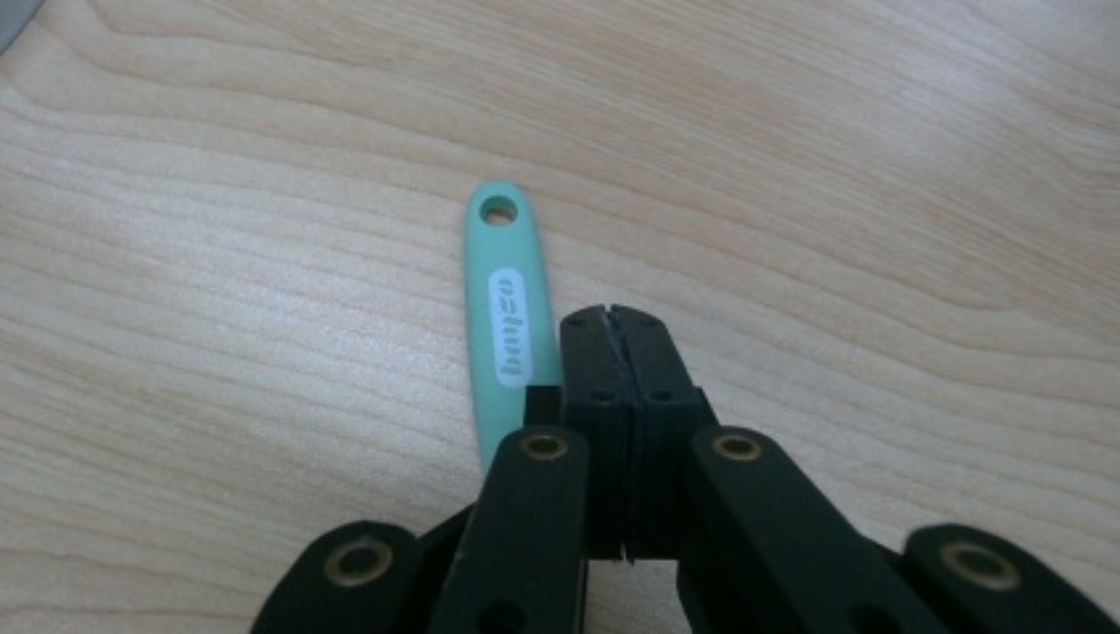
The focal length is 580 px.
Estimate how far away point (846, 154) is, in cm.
14.2
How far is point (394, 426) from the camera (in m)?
0.11
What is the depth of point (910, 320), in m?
0.13
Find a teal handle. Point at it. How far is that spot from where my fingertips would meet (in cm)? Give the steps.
Where the fingertips would meet: at (604, 350), depth ≈ 11.2 cm
Teal handle: at (511, 336), depth ≈ 11.2 cm
Forward = object depth − fingertip depth = 11.2 − 11.2 = 0.0 cm
Right of the fingertips ≈ -1.8 cm
Down from the fingertips ≈ -0.3 cm
Distance = √(forward² + right² + down²) = √(0.0² + (-1.8)² + (-0.3)²) = 1.8 cm
